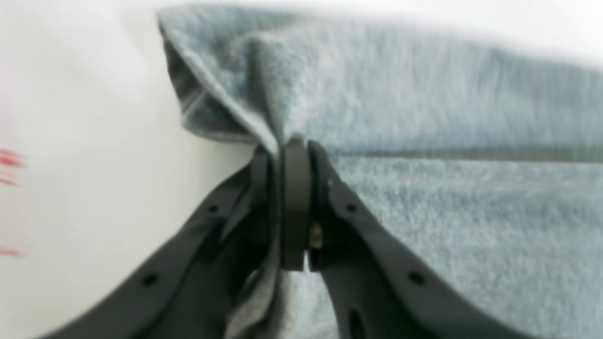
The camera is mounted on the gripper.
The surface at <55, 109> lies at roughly 147 mm from the camera.
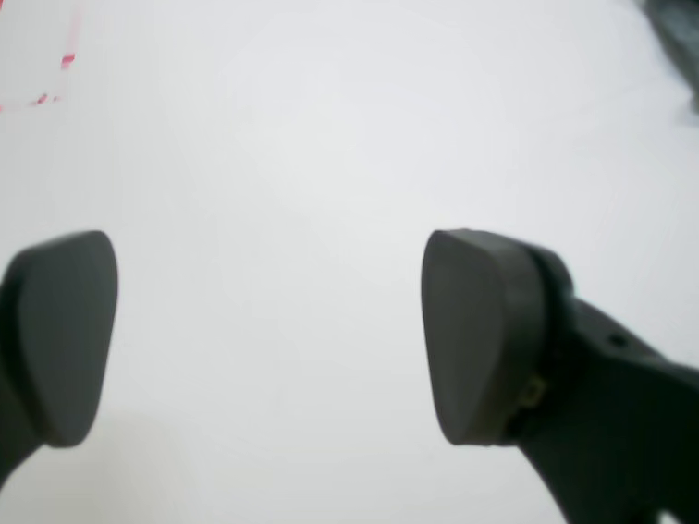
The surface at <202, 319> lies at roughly 222 mm from the camera.
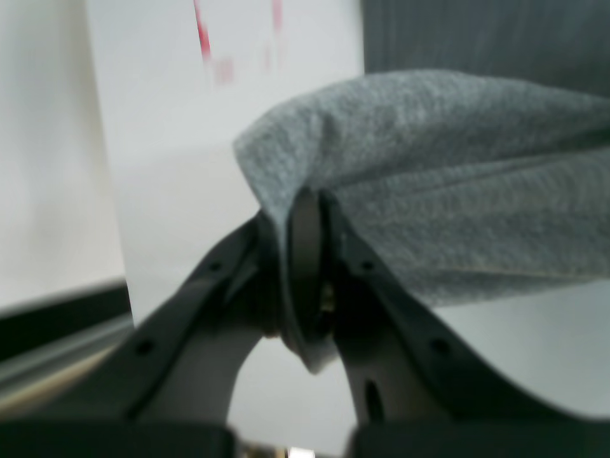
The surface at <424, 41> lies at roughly 232 mm from the camera.
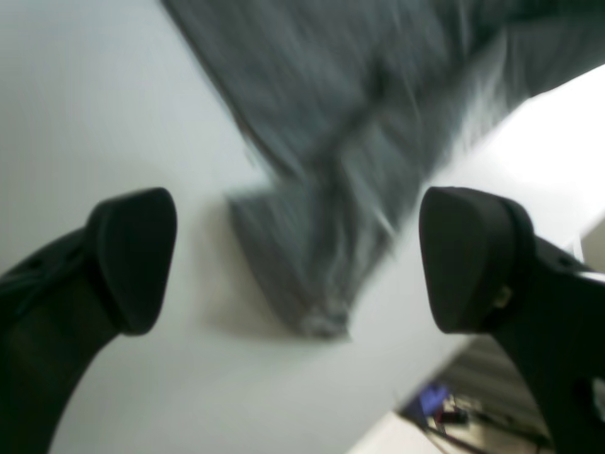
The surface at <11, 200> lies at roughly 142 mm from the camera.
